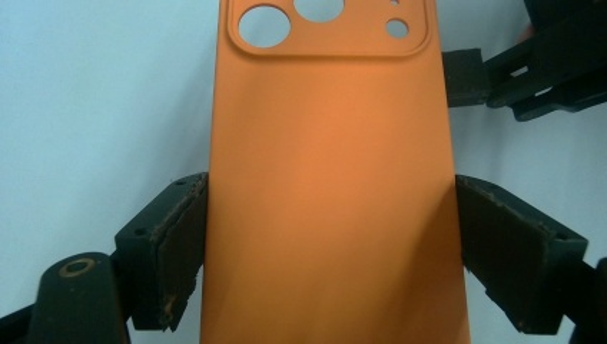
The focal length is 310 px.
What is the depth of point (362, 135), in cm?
8.6
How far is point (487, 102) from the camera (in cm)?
13.8
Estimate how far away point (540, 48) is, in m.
0.112
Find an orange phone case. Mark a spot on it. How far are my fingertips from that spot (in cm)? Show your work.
Where the fingertips would meet: at (330, 192), depth ~ 11.4 cm
Orange phone case: at (334, 268), depth ~ 8.1 cm
Forward = object depth - fingertip depth = 8.1 - 11.4 = -3.3 cm
Right of the fingertips ~ -0.2 cm
Down from the fingertips ~ 1.8 cm
Straight-line distance = sqrt(forward**2 + right**2 + down**2) = sqrt((-3.3)**2 + (-0.2)**2 + 1.8**2) = 3.8 cm
